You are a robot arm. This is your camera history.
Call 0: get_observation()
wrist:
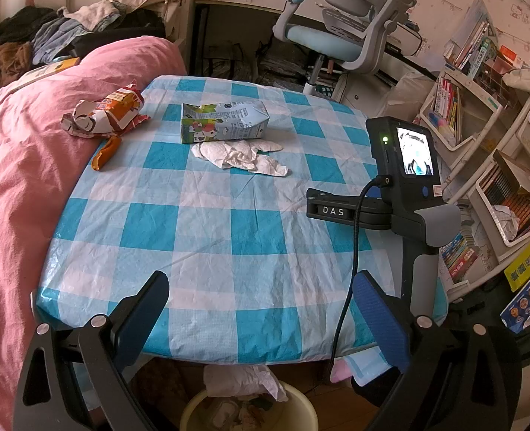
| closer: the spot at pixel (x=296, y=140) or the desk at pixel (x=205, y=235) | desk at pixel (x=205, y=235) |
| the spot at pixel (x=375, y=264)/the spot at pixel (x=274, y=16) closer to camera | spot at pixel (x=375, y=264) |
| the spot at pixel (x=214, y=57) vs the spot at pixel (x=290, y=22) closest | spot at pixel (x=290, y=22) |
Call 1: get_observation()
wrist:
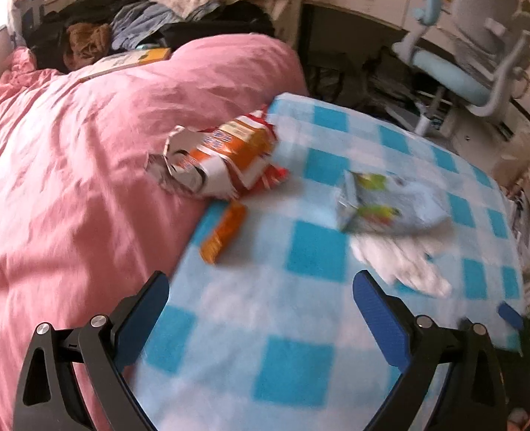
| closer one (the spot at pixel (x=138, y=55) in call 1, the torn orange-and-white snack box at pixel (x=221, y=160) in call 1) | torn orange-and-white snack box at pixel (x=221, y=160) in call 1 |
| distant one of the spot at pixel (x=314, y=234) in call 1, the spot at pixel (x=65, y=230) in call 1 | spot at pixel (x=314, y=234) in call 1 |
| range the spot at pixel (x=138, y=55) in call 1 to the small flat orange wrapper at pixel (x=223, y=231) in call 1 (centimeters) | 54.0 |
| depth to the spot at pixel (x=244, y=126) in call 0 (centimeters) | 29.4 |
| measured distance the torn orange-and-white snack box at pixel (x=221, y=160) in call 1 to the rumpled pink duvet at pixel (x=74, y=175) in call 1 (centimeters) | 15.5 |
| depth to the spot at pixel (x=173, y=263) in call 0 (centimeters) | 19.4 |
